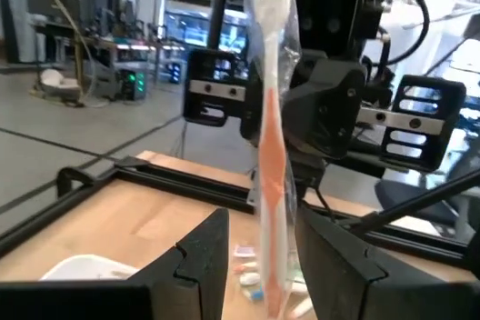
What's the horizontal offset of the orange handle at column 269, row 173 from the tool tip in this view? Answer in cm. right by 0.6
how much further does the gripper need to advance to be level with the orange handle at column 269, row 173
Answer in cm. 2.4
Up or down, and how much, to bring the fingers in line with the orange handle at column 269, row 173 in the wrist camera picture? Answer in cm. up by 0.9
